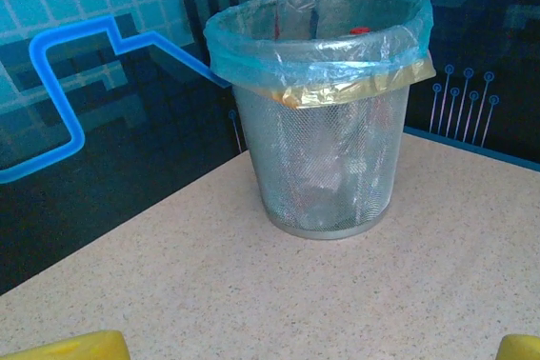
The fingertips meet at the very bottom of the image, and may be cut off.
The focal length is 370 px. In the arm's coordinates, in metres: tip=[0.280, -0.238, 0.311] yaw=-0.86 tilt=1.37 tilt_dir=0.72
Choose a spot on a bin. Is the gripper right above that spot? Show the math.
Bin: at (322, 101)
Going straight down, the gripper lands: below the image
Error right in the image ≈ 0.007 m
Error up in the image ≈ 0.332 m
Image right, in the arm's axes = (cos(yaw), sin(yaw)) = (cos(-0.86), sin(-0.86)) = (0.652, -0.758)
Image up, in the arm's axes = (-sin(yaw), cos(yaw)) = (0.758, 0.652)
Move = error right × image right + error up × image up = 0.007 × (0.652, -0.758) + 0.332 × (0.758, 0.652) = (0.256, 0.211) m
New position = tip + move = (0.280, -0.238) + (0.256, 0.211) = (0.536, -0.027) m
Distance to move = √(0.256² + 0.211²) = 0.332 m
Lined up (within 0.02 m)? 0.332 ≥ 0.02, so no
